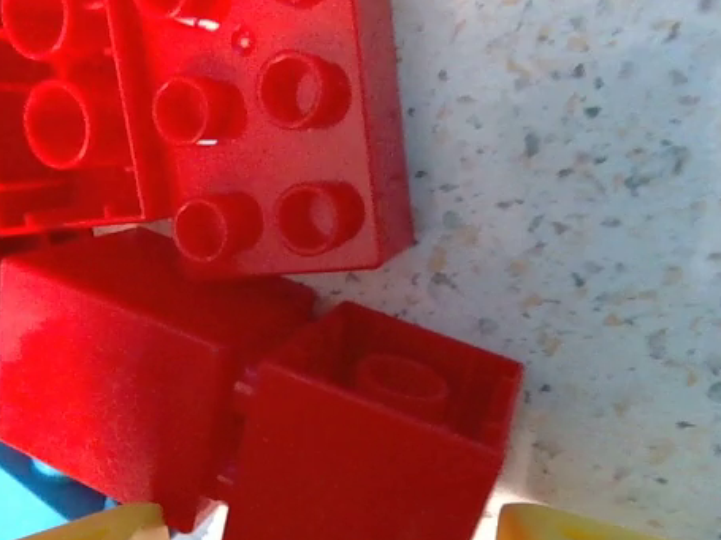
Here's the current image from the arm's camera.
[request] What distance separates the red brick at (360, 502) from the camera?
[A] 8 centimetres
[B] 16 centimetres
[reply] A
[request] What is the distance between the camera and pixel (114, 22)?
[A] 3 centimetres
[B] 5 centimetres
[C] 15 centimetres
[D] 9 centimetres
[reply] D
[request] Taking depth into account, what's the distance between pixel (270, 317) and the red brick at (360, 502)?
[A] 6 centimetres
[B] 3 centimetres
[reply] B
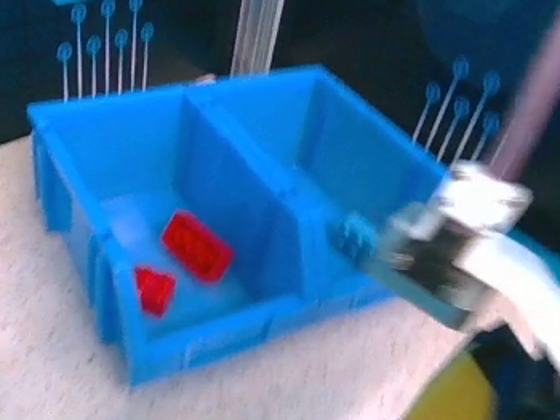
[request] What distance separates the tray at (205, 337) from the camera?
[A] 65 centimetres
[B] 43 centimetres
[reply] B
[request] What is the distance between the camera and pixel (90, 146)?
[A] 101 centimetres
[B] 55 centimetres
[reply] B
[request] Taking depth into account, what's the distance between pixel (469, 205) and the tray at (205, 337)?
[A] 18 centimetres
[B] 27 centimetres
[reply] B
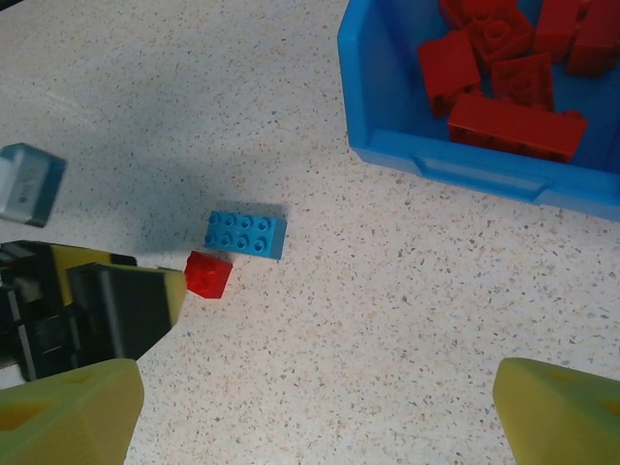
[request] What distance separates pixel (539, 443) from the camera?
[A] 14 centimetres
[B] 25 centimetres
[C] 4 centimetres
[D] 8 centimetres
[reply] D
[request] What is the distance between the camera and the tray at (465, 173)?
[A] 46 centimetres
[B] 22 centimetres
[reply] B
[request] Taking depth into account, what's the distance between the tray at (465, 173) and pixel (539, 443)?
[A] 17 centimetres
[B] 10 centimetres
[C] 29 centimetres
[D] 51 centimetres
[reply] A
